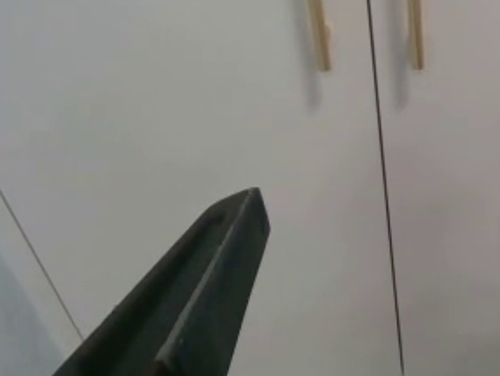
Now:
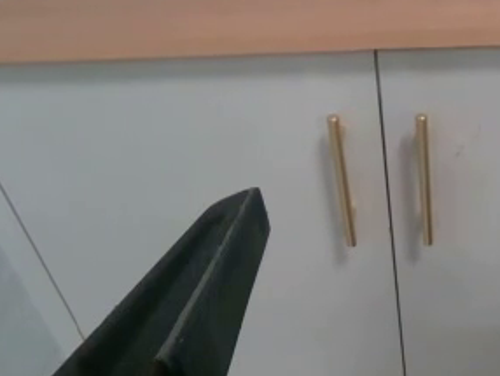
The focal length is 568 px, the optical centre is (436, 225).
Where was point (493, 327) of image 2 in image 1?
[496, 200]
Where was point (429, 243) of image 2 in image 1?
[418, 69]
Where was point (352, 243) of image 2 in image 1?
[325, 69]
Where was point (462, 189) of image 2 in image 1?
[458, 0]
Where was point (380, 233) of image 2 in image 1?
[360, 64]
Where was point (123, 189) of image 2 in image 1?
[49, 0]
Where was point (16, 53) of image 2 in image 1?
out of view
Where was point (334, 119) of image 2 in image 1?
out of view
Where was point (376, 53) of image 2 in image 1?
out of view
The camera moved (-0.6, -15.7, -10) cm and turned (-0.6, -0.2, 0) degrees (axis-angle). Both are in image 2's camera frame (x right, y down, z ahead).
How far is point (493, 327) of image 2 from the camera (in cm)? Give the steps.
Same point in image 1: (496, 200)
Lens distortion: small
Corrected for the turn = (496, 200) rotated by (0.6, 0.2, 0) degrees = (498, 194)
Disparity in y = 194 − 327 = -133 px
Pixels from centre = 194 − 225 = -31 px
Depth = (focal length × move down − pixels from centre × move ahead) ÷ disparity = (568 × (-15.7) − (-31) × (-10)) ÷ (-133) = (-8917.6 − 310) ÷ (-133) = -9227.6 ÷ (-133) = 69.4 cm
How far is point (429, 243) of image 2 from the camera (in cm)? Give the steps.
Same point in image 1: (418, 69)
Lens distortion: small
Corrected for the turn = (418, 69) rotated by (0.6, 0.2, 0) degrees = (420, 63)
Disparity in y = 63 − 243 = -180 px
Pixels from centre = 63 − 225 = -162 px
Depth = (focal length × move down − pixels from centre × move ahead) ÷ disparity = (568 × (-15.7) − (-162) × (-10)) ÷ (-180) = (-8917.6 − 1620) ÷ (-180) = -10537.6 ÷ (-180) = 58.5 cm
